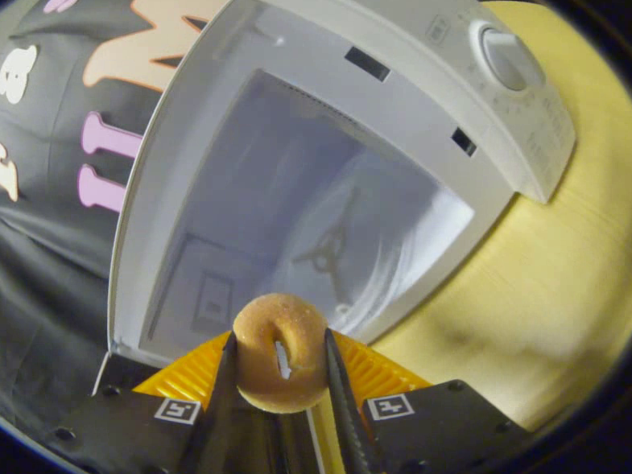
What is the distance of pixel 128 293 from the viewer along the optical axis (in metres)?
0.139

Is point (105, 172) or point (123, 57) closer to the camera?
point (123, 57)

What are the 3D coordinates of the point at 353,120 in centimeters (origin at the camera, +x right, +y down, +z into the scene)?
(2.1, -6.7, 12.0)

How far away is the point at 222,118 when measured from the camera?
0.324 feet

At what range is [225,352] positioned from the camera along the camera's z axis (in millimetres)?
109

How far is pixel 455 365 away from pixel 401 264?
11.1 centimetres

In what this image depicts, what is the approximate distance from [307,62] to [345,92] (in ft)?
0.083

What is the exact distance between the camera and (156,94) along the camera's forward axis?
37.9cm

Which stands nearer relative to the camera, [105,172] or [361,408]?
[361,408]

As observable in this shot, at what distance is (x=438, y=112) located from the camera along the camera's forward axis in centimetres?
11.8

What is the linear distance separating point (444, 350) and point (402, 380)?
125 mm

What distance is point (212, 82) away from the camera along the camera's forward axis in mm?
87

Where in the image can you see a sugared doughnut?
[267, 381]

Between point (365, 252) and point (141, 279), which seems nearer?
point (141, 279)

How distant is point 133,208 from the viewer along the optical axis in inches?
4.27

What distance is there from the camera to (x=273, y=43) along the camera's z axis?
8.2 centimetres

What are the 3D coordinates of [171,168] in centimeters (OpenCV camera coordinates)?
(-6.8, -3.7, 10.4)

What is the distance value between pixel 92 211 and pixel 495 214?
0.779 m
